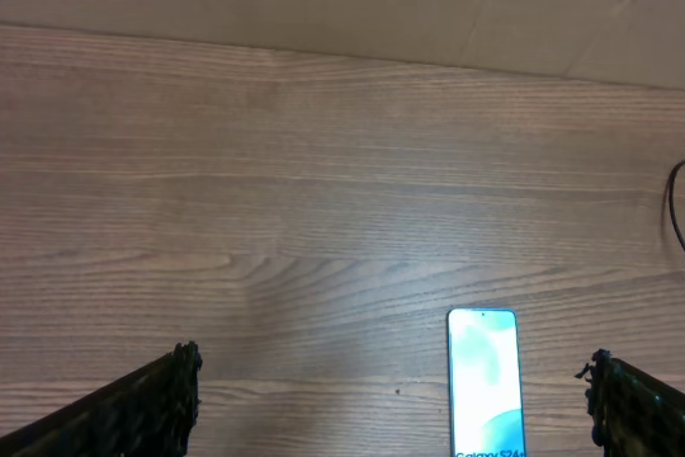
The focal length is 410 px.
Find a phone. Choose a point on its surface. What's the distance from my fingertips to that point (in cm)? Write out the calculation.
Where the fingertips would meet: at (394, 375), depth ≈ 9.5 cm
Phone: at (482, 329), depth ≈ 43.8 cm
Ahead = object depth - fingertip depth = 43.8 - 9.5 = 34.3 cm
Right of the fingertips ≈ 9.0 cm
Down from the fingertips ≈ 7.3 cm
Total distance = √(ahead² + right² + down²) = √(34.3² + 9.0² + 7.3²) = 36.2 cm
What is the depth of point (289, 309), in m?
0.423
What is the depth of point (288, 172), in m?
0.461
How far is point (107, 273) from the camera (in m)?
0.407
